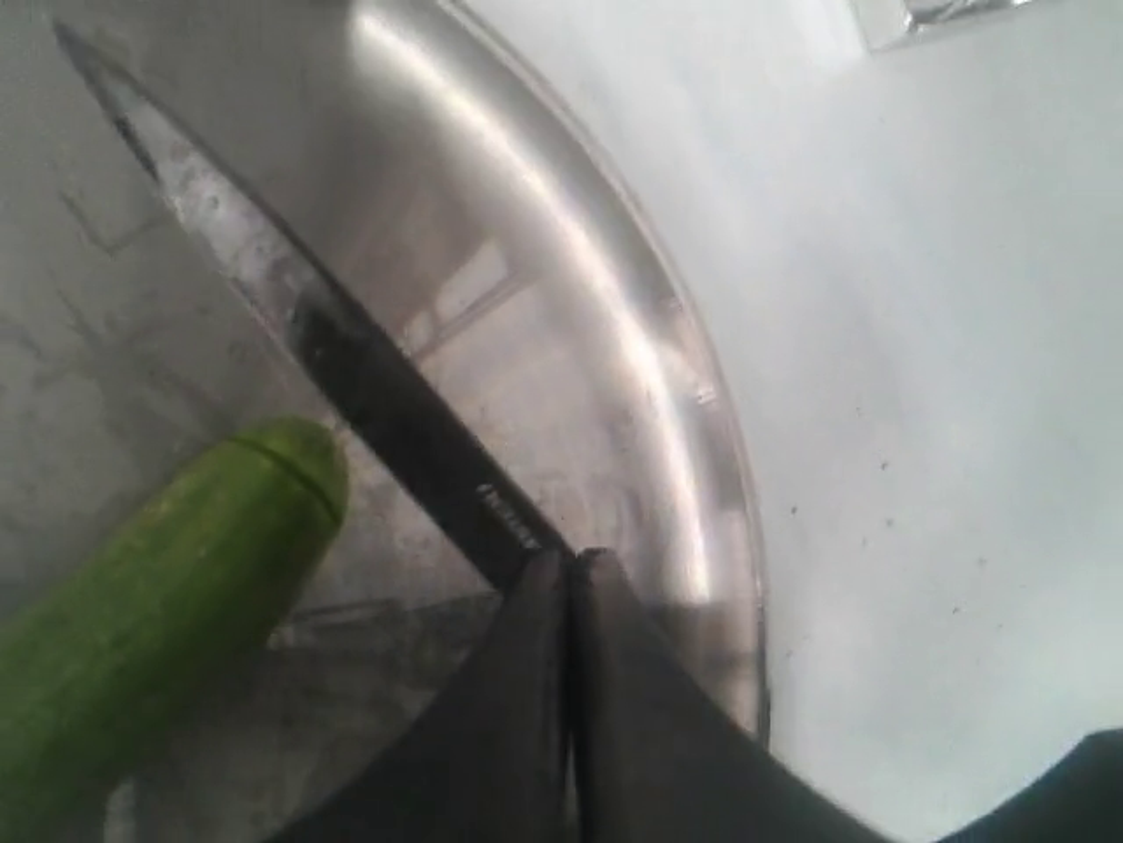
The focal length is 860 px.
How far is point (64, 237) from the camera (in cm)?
14.1
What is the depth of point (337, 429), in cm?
16.1
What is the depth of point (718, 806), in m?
0.063
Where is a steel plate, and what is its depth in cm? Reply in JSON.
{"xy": [579, 246], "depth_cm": 19.2}
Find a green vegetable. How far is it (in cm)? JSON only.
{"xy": [167, 606], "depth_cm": 12.3}
